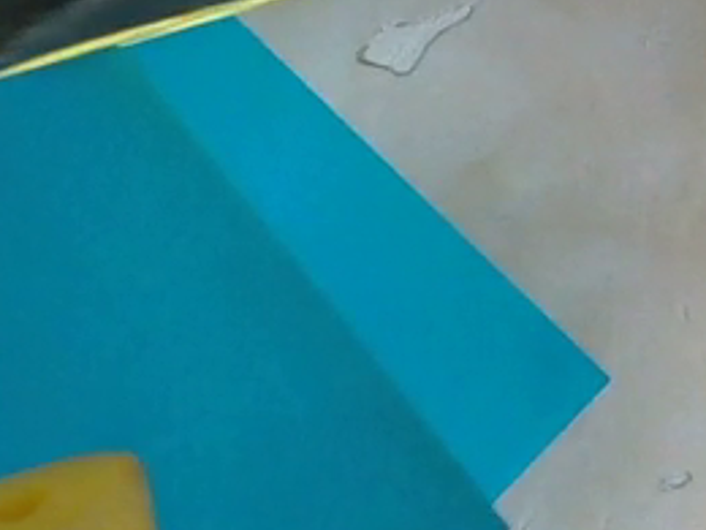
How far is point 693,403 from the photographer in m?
0.145

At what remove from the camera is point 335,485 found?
153mm

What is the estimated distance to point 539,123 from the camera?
0.478ft

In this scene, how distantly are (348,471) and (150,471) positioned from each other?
28 millimetres

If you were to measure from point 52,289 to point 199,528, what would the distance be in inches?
1.55

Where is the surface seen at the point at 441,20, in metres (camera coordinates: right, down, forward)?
(0.012, -0.034, 0.147)

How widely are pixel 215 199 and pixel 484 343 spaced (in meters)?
0.043

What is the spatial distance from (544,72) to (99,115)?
0.064 meters

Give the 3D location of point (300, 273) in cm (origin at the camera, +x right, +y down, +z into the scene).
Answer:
(-0.7, 0.1, 15.2)

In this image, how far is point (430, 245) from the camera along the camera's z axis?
14.9 centimetres

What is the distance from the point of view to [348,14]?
0.489 feet

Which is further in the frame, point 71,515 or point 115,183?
point 115,183

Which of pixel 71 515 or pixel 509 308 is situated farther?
pixel 509 308

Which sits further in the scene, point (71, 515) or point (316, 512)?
point (316, 512)

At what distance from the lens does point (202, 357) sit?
0.155 metres

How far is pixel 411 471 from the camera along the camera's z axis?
0.151m

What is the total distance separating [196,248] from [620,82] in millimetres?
64

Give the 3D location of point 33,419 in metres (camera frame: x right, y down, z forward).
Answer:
(-0.044, 0.021, 0.160)

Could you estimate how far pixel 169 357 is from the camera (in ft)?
0.512

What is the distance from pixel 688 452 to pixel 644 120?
0.149ft

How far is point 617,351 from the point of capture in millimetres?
146
